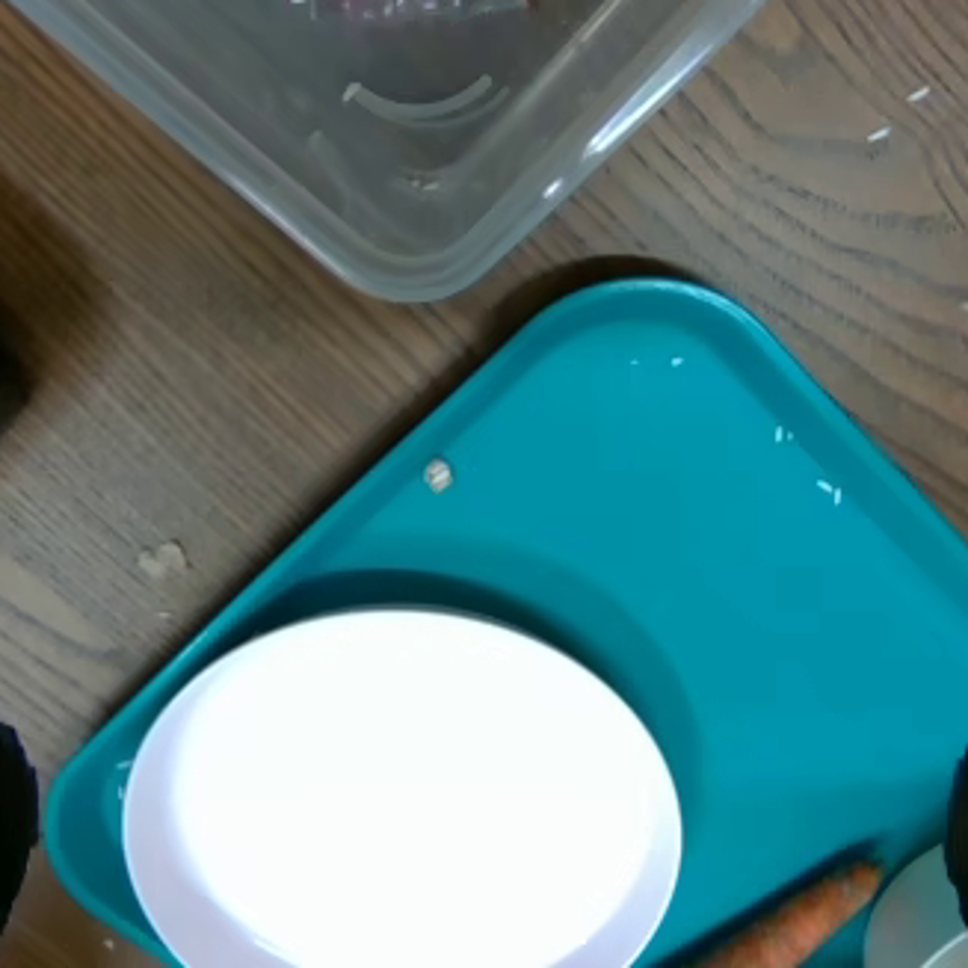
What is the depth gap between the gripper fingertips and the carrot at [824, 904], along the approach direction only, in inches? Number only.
6
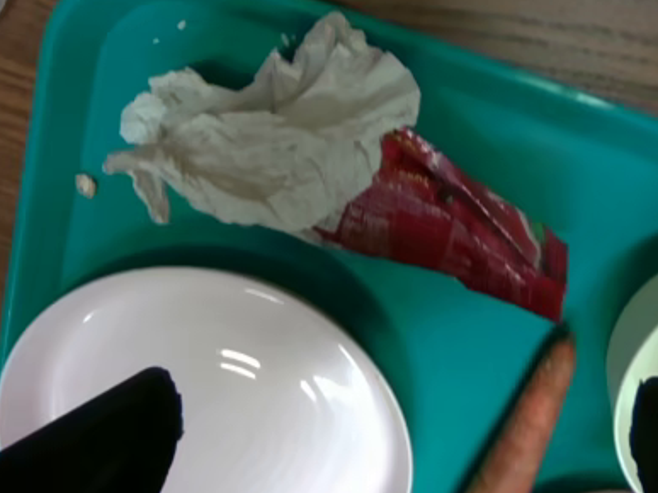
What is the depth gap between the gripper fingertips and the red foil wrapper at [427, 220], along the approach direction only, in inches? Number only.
5
